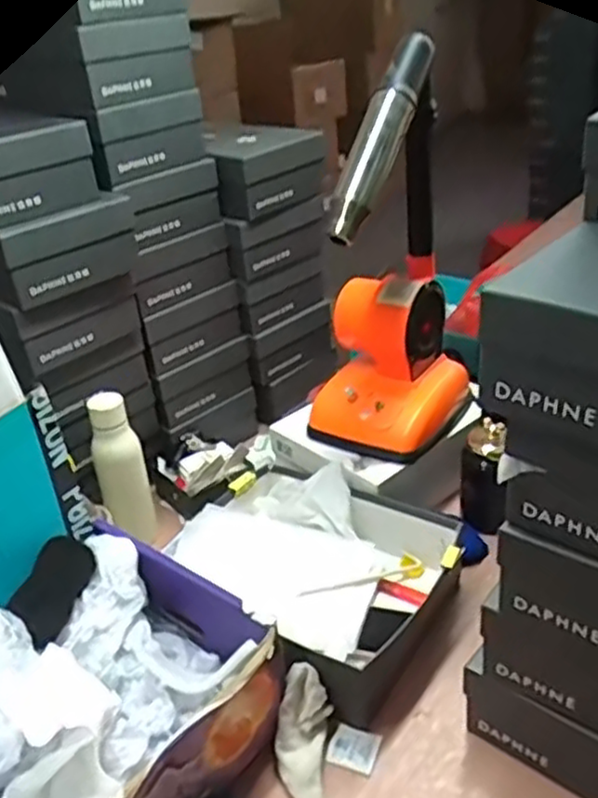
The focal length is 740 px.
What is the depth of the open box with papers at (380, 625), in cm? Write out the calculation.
Edge pixels: (438, 514), (335, 719)
True span: about 28.8 cm
Span in pixels = sqrt((438 - 335)^2 + (719 - 514)^2) = 229 px
Depth = focal length * true span / span in pixels = 740 * 28.8 / 229 = 93.1 cm
